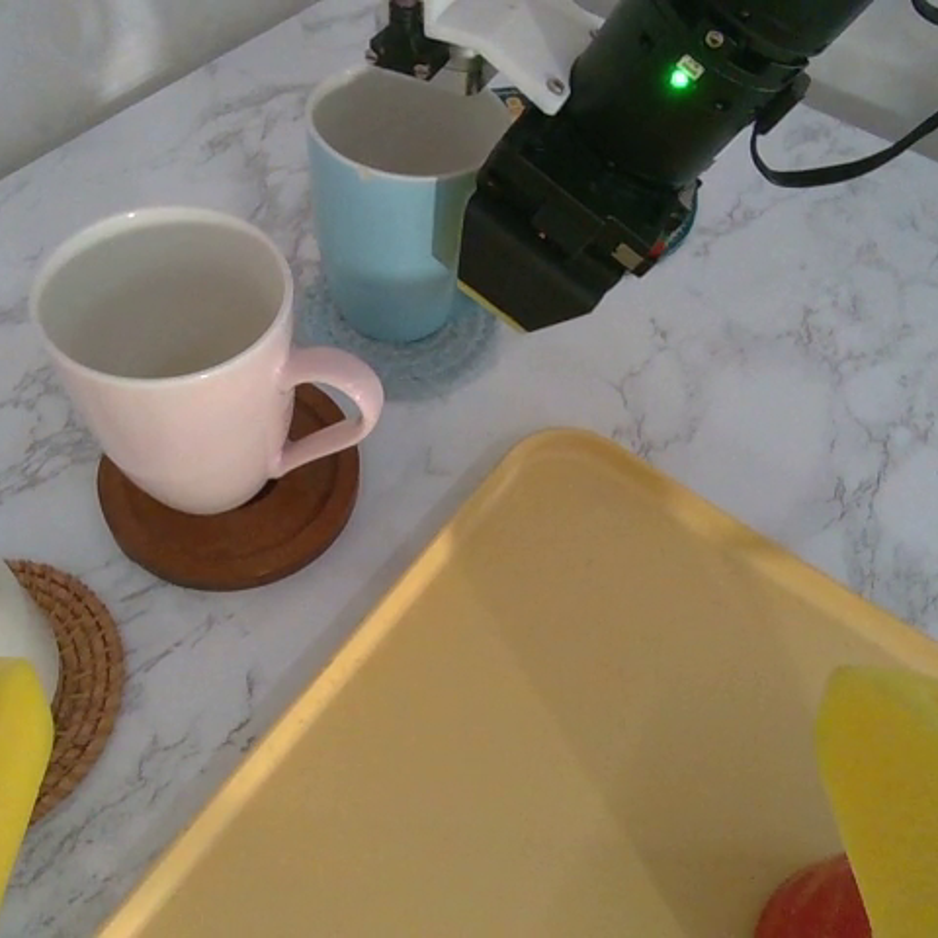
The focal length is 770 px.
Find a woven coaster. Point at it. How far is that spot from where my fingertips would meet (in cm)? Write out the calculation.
Where the fingertips would meet: at (431, 704), depth ≈ 9.5 cm
Woven coaster: at (85, 704), depth ≈ 27.3 cm
Forward = object depth - fingertip depth = 27.3 - 9.5 = 17.8 cm
Right of the fingertips ≈ -12.2 cm
Down from the fingertips ≈ 5.6 cm
Straight-line distance = √(forward² + right² + down²) = √(17.8² + (-12.2)² + 5.6²) = 22.3 cm
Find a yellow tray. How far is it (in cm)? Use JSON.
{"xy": [557, 737], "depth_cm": 28.3}
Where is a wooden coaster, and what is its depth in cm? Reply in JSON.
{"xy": [251, 546], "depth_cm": 30.9}
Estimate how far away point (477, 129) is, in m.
0.320
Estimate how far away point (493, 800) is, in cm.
26.9
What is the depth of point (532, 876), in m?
0.257
